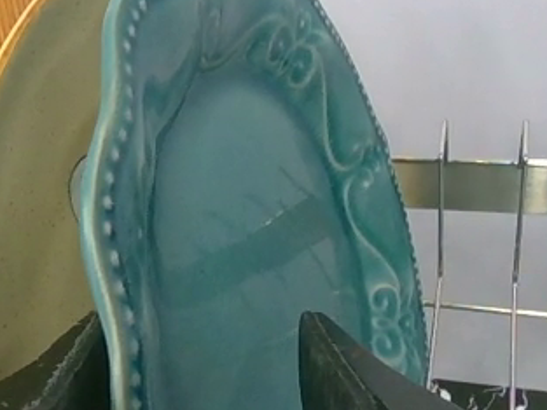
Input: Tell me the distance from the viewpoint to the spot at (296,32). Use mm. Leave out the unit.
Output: 199
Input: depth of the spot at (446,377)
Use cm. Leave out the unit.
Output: 63.5
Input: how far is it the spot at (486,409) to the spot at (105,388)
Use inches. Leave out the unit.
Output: 21.7
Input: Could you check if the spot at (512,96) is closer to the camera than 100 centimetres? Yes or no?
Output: yes
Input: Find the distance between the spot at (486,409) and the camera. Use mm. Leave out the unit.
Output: 610
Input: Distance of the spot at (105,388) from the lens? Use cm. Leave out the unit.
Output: 12.4
